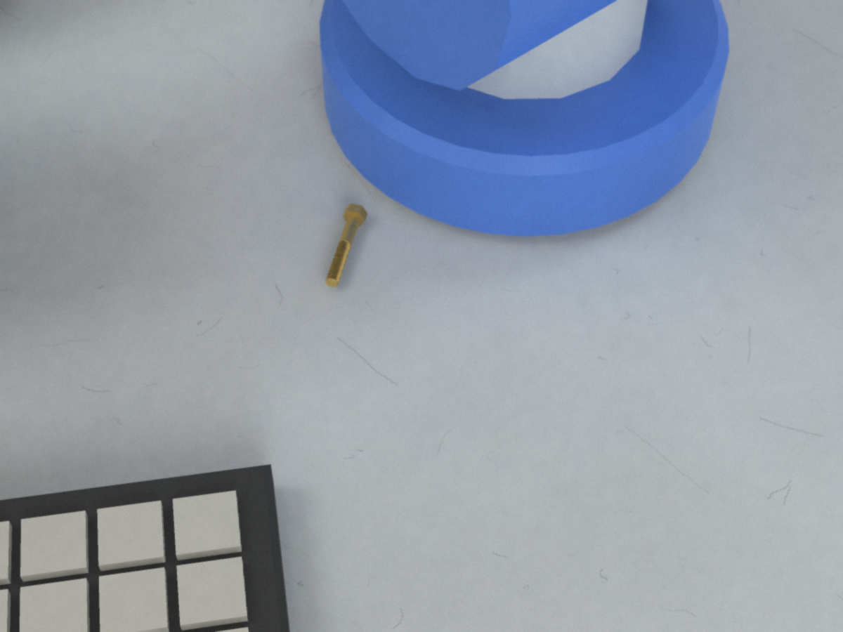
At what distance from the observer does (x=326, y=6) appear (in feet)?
1.480

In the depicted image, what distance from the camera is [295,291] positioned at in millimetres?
423

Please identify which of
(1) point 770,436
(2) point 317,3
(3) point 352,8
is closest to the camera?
(1) point 770,436

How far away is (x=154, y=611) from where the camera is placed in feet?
1.123

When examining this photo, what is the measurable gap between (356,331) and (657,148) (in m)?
0.103

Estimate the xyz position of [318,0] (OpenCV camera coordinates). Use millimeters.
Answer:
(-36, -112, 502)

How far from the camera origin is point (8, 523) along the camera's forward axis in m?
0.357

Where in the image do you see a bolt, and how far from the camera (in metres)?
[345,241], 0.429 metres

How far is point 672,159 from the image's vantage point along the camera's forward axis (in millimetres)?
429

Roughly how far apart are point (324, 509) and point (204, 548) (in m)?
0.039

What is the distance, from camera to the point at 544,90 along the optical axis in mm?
420

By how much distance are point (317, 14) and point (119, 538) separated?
0.219 meters

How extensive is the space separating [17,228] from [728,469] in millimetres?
225

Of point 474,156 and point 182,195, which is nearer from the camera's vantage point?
point 474,156

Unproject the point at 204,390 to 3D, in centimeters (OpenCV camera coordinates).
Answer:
(-6.2, 2.1, 40.2)

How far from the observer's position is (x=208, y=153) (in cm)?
45.7

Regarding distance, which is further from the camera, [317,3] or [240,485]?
[317,3]

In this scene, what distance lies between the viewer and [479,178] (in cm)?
41.3
